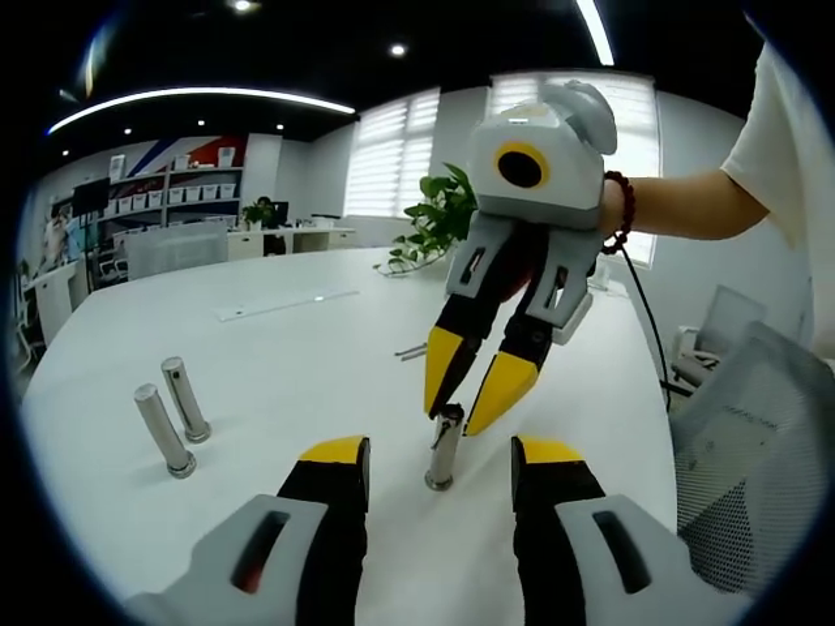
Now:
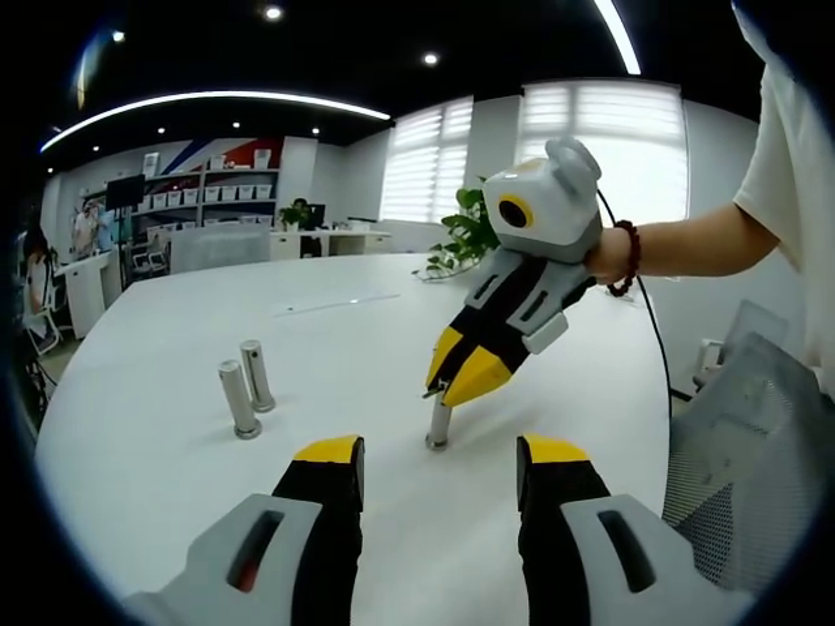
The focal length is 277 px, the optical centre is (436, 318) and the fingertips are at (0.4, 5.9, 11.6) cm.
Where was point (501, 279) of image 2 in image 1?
[491, 256]
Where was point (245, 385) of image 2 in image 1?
[168, 414]
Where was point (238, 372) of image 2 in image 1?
[155, 399]
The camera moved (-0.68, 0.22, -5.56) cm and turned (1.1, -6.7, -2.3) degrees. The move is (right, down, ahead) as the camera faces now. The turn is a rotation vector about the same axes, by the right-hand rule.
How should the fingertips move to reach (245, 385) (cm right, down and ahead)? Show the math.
Same point in image 1: (168, 414)
Lens distortion: too large to triangulate
Estimated depth ~ 17.6 cm
Right of the camera ~ -15.2 cm
Down from the camera ~ 5.4 cm
Offset = (right, down, depth) - fingertips = (-15.2, 5.4, 17.6) - (0.4, 5.9, 11.6) = (-15.6, -0.5, 6.0) cm
Would closing now pinch that exact spot? no
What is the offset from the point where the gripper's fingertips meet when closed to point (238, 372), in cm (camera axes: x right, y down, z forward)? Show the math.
Same point in image 1: (155, 399)
Lens distortion: too large to triangulate
Estimated depth ~ 16.4 cm
Right of the camera ~ -14.8 cm
Down from the camera ~ 4.0 cm
Offset = (right, down, depth) - fingertips = (-14.8, 4.0, 16.4) - (0.4, 5.9, 11.6) = (-15.2, -1.9, 4.8) cm
Would closing now pinch that exact spot? no
